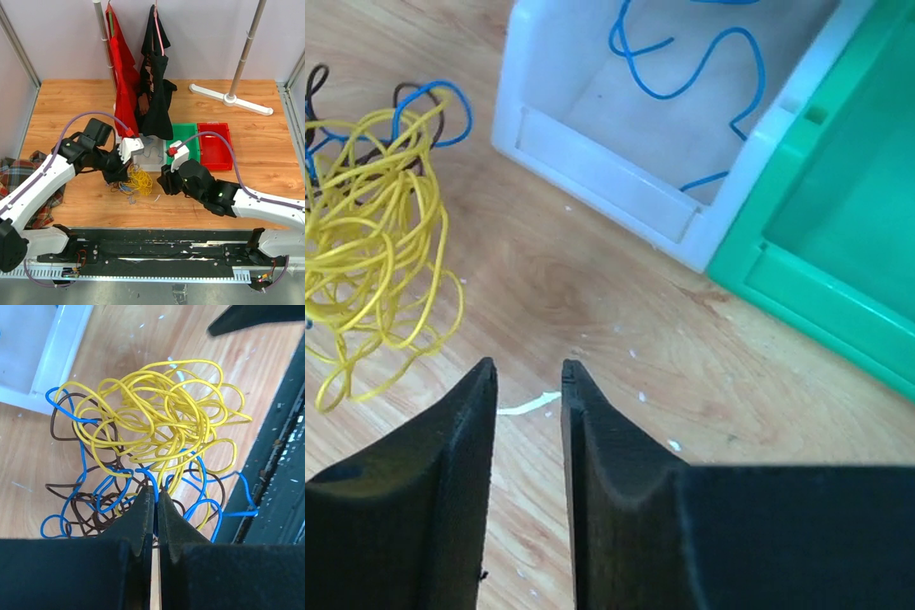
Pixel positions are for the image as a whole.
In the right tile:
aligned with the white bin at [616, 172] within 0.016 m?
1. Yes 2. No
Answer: 2. No
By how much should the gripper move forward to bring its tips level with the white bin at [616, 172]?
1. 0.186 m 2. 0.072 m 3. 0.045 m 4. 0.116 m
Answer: 4. 0.116 m
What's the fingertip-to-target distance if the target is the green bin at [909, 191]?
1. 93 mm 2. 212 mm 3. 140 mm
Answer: 2. 212 mm
